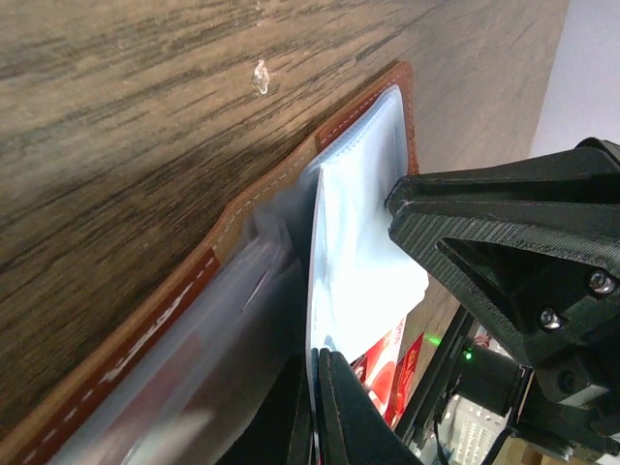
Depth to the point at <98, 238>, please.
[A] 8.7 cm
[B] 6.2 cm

[B]

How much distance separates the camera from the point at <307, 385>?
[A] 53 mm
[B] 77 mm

[B]

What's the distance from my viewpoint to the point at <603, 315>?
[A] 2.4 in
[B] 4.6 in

[B]

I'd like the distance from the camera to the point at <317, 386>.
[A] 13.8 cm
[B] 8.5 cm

[B]

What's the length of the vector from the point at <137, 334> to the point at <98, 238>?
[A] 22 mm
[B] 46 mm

[A]

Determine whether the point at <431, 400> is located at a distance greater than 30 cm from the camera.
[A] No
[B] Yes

[B]

